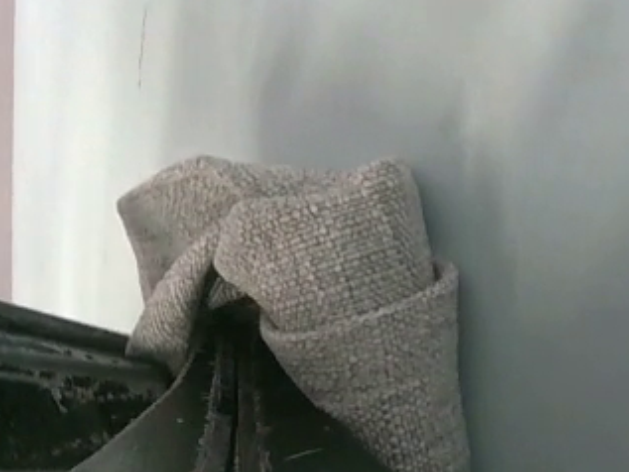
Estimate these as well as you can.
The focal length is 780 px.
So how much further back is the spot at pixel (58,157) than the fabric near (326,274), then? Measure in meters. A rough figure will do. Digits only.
0.25
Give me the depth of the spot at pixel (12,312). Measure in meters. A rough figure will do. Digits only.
0.12
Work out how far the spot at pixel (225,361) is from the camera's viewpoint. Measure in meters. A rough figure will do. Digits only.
0.12
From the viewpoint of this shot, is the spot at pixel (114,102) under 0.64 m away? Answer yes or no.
yes
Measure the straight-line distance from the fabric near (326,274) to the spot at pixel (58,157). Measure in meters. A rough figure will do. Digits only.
0.29
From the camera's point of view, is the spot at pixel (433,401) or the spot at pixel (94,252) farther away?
spot at pixel (94,252)
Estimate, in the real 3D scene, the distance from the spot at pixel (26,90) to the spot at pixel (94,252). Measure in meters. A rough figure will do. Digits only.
0.16
